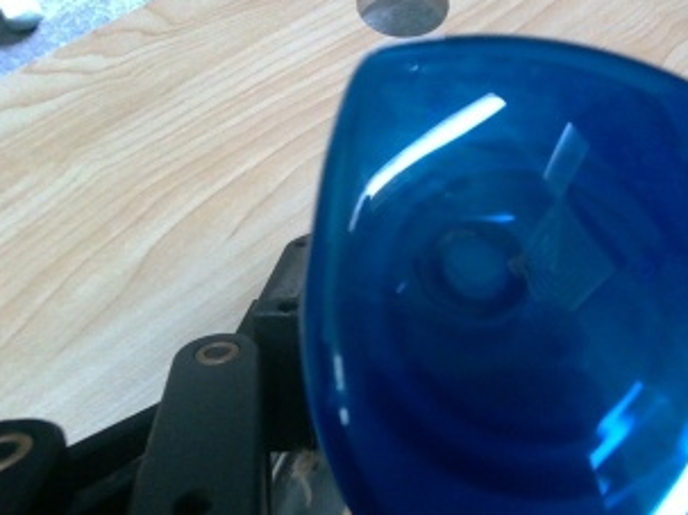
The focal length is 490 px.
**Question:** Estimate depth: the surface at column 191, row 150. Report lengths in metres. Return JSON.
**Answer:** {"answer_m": 0.236}

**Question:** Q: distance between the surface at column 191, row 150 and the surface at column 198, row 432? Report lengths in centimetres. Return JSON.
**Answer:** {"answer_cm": 19.5}

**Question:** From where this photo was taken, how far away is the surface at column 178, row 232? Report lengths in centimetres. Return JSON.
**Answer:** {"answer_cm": 22.1}

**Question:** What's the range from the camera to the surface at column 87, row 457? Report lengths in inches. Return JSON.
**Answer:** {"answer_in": 2.7}

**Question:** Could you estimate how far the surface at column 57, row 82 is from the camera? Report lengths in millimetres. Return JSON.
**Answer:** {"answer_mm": 255}

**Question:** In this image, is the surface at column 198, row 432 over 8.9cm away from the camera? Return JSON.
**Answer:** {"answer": false}

